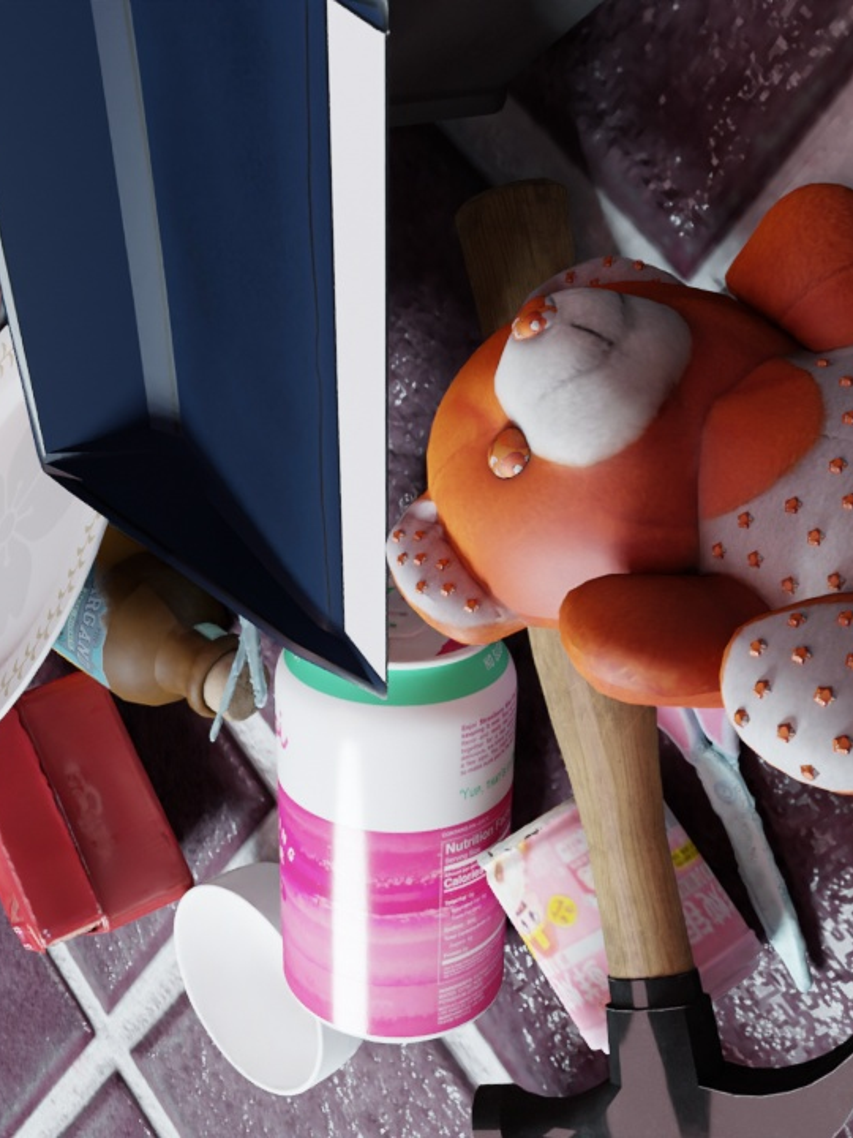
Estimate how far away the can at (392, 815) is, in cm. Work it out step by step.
Edge pixels: (392, 589), (392, 1043)
Physical size ~ 17.3 cm
Size in the image = 1043 - 589 = 454 px
Focal length ~ 1450 px
Depth = focal length * physical size / size in the image = 1450 * 17.3 / 454 = 55.3 cm
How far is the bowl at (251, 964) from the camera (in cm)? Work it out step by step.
Edge pixels: (208, 881), (308, 1090)
Physical size ~ 10.8 cm
Size in the image = sqrt((308 - 208)**2 + (1090 - 881)**2) = 232 px
Depth = focal length * physical size / size in the image = 1450 * 10.8 / 232 = 67.5 cm
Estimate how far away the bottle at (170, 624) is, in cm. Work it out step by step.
Edge pixels: (83, 586), (255, 711)
Physical size ~ 9.9 cm
Size in the image = sqrt((255 - 83)**2 + (711 - 586)**2) = 213 px
Depth = focal length * physical size / size in the image = 1450 * 9.9 / 213 = 67.4 cm
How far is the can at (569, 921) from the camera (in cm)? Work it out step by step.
Edge pixels: (484, 855), (607, 1050)
Physical size ~ 7.8 cm
Size in the image = sqrt((607 - 484)**2 + (1050 - 855)**2) = 231 px
Depth = focal length * physical size / size in the image = 1450 * 7.8 / 231 = 49.0 cm
